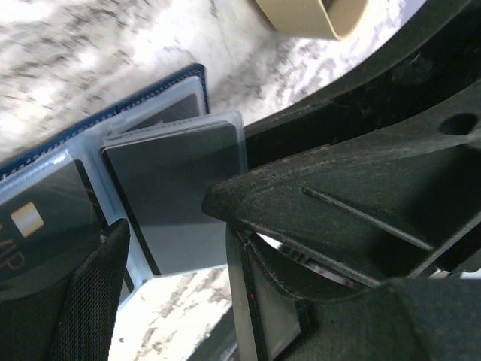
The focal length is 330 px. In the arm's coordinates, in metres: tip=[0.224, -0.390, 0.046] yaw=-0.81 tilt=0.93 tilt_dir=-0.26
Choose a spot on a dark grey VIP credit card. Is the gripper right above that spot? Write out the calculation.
Dark grey VIP credit card: pixel (49, 218)
Spot straight below the gripper: (170, 221)
Offset right in the image ≈ -0.045 m
Offset up in the image ≈ 0.014 m
Image right, in the arm's axes = (cos(yaw), sin(yaw)) = (cos(-0.81), sin(-0.81)) = (0.689, -0.724)
Image up, in the arm's axes = (-sin(yaw), cos(yaw)) = (0.724, 0.689)
Move = offset right · image right + offset up · image up = -0.045 · (0.689, -0.724) + 0.014 · (0.724, 0.689) = (-0.021, 0.042) m
New position = tip + move = (0.224, -0.390) + (-0.021, 0.042) = (0.203, -0.348) m
Distance to move = √((-0.021)² + 0.042²) = 0.047 m
Lined up (within 0.02 m)? 0.047 ≥ 0.02, so no
